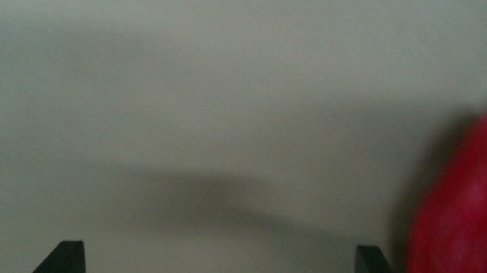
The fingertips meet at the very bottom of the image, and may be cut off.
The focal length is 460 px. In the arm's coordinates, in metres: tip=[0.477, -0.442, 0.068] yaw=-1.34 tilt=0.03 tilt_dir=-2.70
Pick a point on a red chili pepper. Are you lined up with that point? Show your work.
Red chili pepper: pixel (467, 220)
Where the gripper would land: (228, 203)
Offset right in the picture ≈ 0.108 m
Offset up in the picture ≈ 0.001 m
Picture right, in the arm's axes = (cos(yaw), sin(yaw)) = (cos(-1.34), sin(-1.34)) = (0.229, -0.973)
Picture up, in the arm's axes = (-sin(yaw), cos(yaw)) = (0.973, 0.229)
Move = offset right * picture right + offset up * picture up = 0.108 * (0.229, -0.973) + 0.001 * (0.973, 0.229) = (0.026, -0.105) m
Target = tip + move = (0.477, -0.442) + (0.026, -0.105) = (0.503, -0.547) m
Distance to move = sqrt(0.026^2 + (-0.105)^2) = 0.108 m
Lined up (within 0.02 m)? 0.108 >= 0.02, so no
